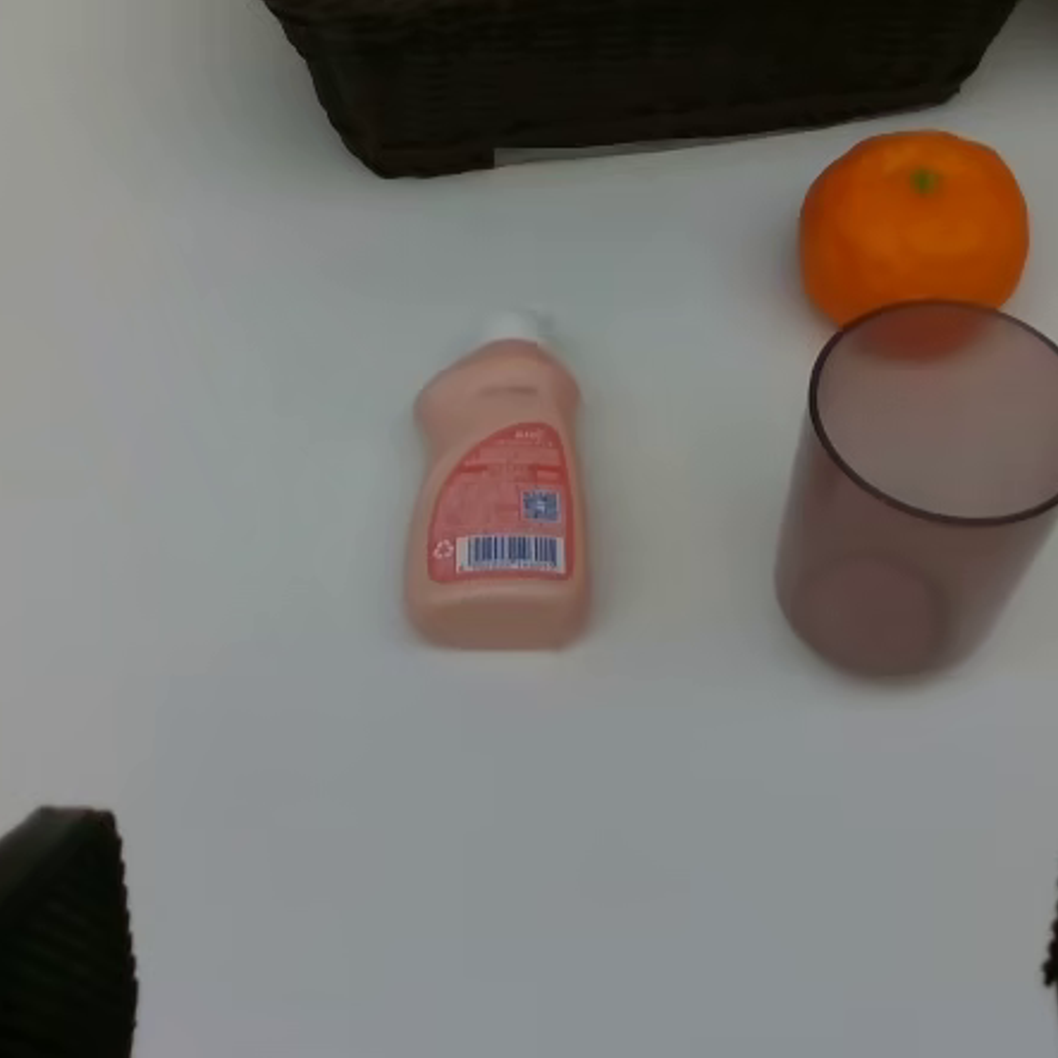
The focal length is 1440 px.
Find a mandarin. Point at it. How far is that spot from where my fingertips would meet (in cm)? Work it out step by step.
Where the fingertips would meet: pixel (587, 849), depth ≈ 12.4 cm
Mandarin: pixel (913, 225), depth ≈ 46.1 cm
Forward = object depth - fingertip depth = 46.1 - 12.4 = 33.7 cm
Right of the fingertips ≈ 11.2 cm
Down from the fingertips ≈ -11.6 cm
Total distance = sqrt(forward^2 + right^2 + down^2) = sqrt(33.7^2 + 11.2^2 + (-11.6)^2) = 37.4 cm
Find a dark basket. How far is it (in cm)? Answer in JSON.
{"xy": [610, 56], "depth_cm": 50.1}
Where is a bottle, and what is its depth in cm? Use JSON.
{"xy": [495, 521], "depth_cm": 41.9}
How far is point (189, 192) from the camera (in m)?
0.535
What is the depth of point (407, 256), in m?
0.520
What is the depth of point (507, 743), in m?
0.418
